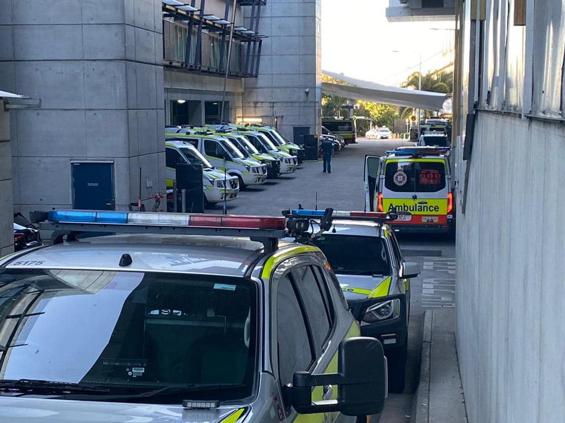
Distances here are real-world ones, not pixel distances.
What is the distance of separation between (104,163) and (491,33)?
532 inches

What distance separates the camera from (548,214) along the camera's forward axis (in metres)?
3.39

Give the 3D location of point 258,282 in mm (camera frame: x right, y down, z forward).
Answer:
(-109, 324, 4000)

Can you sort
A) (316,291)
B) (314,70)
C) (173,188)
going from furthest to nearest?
(314,70), (173,188), (316,291)

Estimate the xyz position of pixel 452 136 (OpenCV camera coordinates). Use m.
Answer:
(3.01, -1.33, 15.44)

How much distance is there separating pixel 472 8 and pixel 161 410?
7152 millimetres

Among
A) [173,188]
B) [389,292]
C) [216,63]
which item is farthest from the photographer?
[216,63]

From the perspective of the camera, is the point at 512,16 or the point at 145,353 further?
the point at 512,16

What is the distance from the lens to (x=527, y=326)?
154 inches

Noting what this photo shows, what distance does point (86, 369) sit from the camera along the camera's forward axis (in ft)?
12.3

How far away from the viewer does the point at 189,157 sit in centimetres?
2712

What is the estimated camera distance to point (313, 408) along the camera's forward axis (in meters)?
3.80

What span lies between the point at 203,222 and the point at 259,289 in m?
0.57

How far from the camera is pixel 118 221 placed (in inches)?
178

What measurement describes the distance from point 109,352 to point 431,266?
14.1m

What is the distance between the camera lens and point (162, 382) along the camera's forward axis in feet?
12.2

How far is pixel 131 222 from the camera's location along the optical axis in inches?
178

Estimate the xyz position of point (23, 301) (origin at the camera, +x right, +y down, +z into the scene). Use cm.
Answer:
(-121, 42, 412)

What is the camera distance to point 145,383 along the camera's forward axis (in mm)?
3711

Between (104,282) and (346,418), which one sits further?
(346,418)

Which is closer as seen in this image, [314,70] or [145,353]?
[145,353]

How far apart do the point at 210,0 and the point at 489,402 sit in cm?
4402

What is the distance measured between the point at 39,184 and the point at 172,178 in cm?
581
